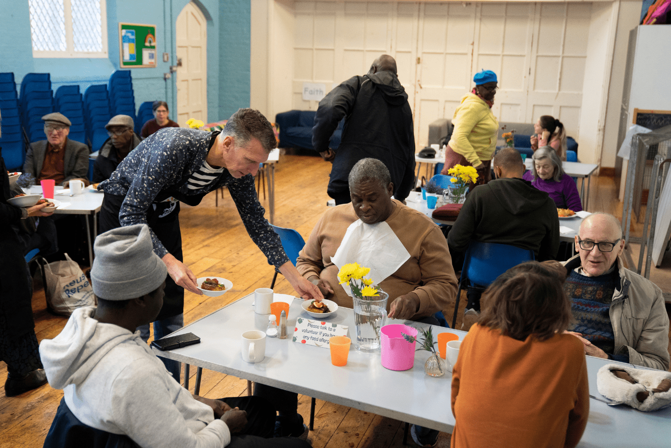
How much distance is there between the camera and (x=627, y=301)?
7.19 ft

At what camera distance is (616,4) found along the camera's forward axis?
857cm

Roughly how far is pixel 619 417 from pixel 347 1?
32.9ft

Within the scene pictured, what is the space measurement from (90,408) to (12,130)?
17.3 ft

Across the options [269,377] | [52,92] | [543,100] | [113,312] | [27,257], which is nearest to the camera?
[113,312]

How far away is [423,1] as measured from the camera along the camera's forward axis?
10.1 metres

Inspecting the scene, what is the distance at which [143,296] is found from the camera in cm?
143

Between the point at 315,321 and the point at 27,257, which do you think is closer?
the point at 315,321

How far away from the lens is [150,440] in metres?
1.31

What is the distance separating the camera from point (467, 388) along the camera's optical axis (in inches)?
57.2

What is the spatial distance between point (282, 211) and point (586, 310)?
4.88 meters

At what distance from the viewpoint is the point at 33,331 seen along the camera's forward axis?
9.54 ft

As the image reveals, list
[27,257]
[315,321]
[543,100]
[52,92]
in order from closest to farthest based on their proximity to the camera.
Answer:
1. [315,321]
2. [27,257]
3. [52,92]
4. [543,100]

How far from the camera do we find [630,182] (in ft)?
14.4

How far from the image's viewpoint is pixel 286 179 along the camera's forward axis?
28.8 ft

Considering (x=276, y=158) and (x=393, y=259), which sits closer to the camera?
(x=393, y=259)

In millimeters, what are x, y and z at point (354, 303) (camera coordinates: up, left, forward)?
(-278, -66, 1967)

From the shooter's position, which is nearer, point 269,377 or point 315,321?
point 269,377

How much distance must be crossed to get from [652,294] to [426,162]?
170 inches

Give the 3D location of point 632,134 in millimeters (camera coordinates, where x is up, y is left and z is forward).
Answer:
(968, -3220, 6133)

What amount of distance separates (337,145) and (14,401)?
24.2ft

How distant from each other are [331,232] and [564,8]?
8578mm

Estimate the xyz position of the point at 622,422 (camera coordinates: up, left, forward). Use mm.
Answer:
(-554, -804, 1581)
